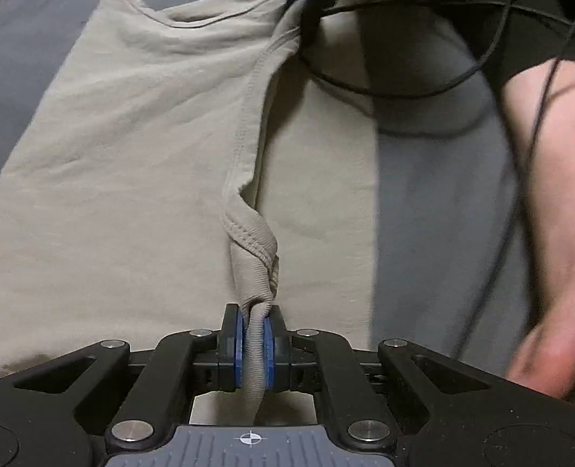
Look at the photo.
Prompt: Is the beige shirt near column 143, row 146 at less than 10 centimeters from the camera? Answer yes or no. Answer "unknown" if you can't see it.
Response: No.

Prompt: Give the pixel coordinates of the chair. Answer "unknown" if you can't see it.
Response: unknown

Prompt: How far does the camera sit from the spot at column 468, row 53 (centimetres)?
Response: 25.7 centimeters.

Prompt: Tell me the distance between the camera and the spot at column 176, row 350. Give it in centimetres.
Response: 9.3 centimeters.

